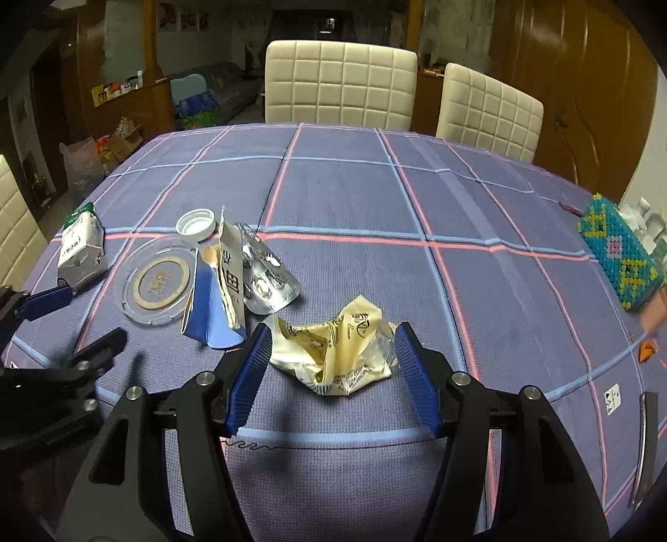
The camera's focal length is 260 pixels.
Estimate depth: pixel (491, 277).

about 0.212 meters

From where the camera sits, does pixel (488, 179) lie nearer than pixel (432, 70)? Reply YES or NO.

YES

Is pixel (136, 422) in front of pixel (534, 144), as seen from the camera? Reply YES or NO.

YES

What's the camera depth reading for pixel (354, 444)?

about 0.119 meters

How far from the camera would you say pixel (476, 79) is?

about 0.488 meters

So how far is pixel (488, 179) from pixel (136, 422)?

about 0.497 meters

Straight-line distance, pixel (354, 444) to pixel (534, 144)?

about 0.953 meters

